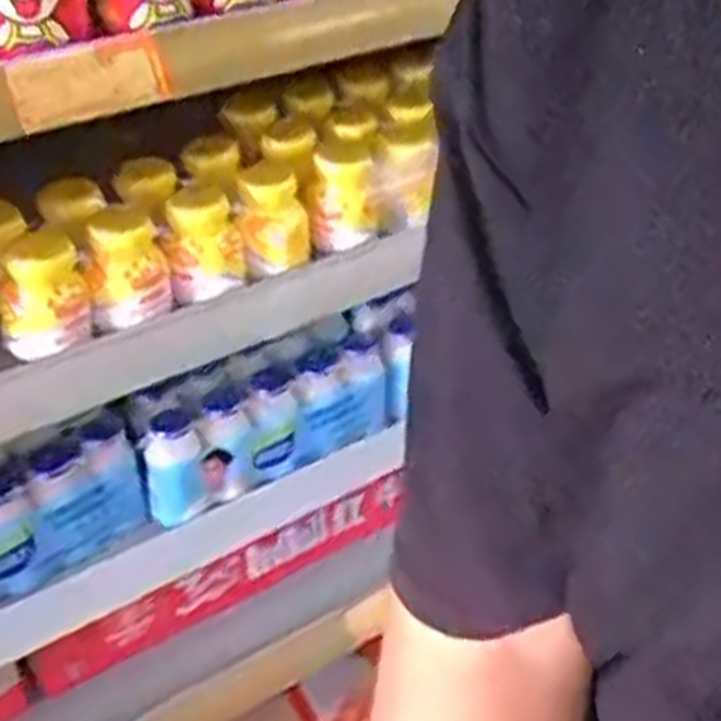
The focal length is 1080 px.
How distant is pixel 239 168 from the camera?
2.734 ft

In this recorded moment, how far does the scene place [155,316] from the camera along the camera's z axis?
2.521 ft

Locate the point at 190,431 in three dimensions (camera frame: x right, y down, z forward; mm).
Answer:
(-130, 54, 851)

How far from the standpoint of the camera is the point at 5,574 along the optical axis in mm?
809

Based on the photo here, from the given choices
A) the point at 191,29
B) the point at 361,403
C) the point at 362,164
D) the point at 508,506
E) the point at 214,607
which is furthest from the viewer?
the point at 214,607

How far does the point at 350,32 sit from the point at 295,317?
22.0 centimetres

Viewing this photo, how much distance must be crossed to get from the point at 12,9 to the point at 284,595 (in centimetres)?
63.6

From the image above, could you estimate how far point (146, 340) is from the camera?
2.512 ft

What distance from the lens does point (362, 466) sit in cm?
95.8

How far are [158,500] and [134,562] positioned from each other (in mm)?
50

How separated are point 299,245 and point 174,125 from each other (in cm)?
12.9

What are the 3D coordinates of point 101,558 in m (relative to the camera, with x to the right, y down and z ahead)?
(-0.195, 0.148, 0.855)

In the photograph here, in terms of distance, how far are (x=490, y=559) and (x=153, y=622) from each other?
2.287 ft

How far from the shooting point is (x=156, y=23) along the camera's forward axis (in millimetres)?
658

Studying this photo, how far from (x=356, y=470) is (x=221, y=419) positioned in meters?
0.148

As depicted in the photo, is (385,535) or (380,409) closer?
(380,409)

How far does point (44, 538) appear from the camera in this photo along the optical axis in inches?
32.42

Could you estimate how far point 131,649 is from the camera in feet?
3.306

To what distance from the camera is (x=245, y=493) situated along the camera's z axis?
90.1cm

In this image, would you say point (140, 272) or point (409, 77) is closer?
point (140, 272)

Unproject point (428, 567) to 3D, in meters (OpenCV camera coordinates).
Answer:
(0.024, 0.070, 0.378)

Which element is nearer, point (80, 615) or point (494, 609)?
point (494, 609)

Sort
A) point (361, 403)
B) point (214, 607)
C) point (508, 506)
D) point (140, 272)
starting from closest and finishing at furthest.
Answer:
point (508, 506), point (140, 272), point (361, 403), point (214, 607)
